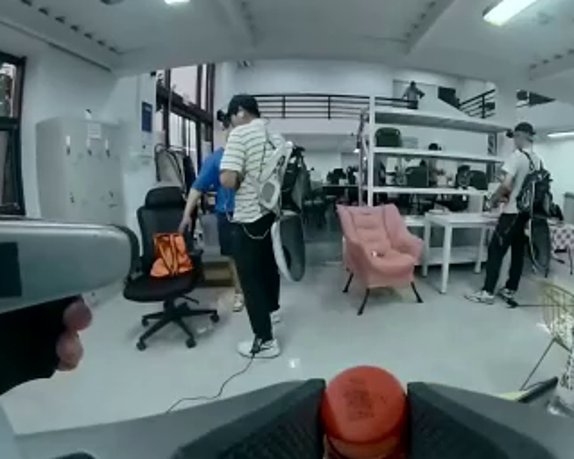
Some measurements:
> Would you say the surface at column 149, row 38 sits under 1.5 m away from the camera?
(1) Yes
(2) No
2
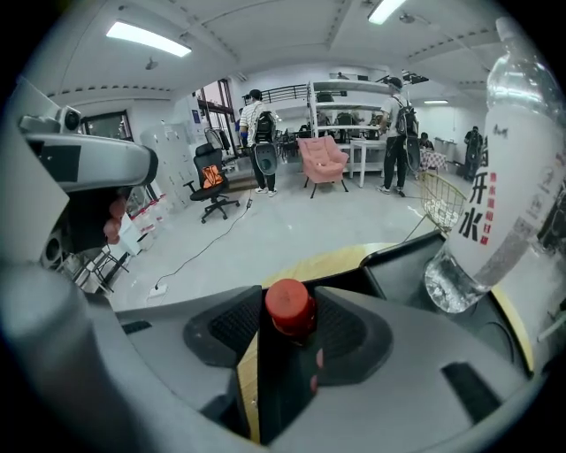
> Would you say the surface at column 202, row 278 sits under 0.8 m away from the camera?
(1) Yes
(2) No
2
